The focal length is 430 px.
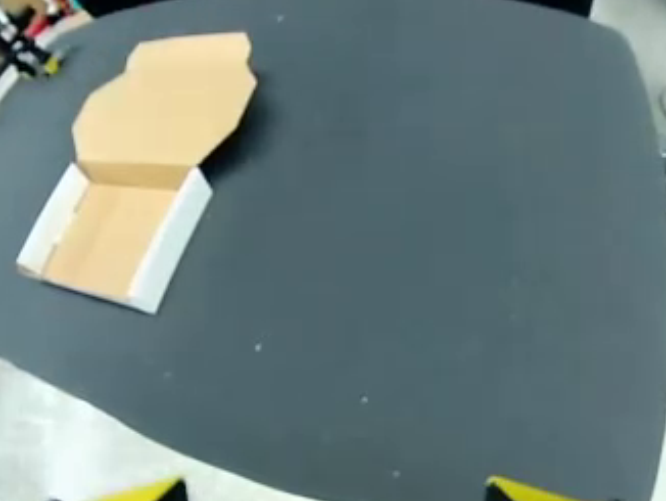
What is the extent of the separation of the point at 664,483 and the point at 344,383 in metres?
1.136

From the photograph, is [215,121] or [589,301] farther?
[215,121]

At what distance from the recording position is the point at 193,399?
1.096ft

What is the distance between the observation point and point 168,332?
0.367m

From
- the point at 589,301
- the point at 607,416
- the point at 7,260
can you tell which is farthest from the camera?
the point at 7,260

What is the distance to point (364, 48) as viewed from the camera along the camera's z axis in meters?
0.511

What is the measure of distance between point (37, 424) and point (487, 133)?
158.3 centimetres

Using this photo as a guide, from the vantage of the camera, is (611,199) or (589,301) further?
(611,199)

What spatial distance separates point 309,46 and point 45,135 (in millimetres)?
444

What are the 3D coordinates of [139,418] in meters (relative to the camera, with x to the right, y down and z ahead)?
(-0.175, 0.145, 0.334)

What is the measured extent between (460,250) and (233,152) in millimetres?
262

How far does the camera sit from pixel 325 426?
30.8 centimetres

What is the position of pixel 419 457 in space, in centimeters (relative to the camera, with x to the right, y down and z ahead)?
(6.6, 15.1, 28.6)

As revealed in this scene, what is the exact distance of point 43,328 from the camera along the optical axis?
39.9 centimetres

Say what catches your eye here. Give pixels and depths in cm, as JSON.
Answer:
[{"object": "box", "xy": [137, 183], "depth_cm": 44.9}]

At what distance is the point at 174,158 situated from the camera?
40.9 centimetres

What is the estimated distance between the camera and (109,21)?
2.433 ft

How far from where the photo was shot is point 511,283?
0.337 meters
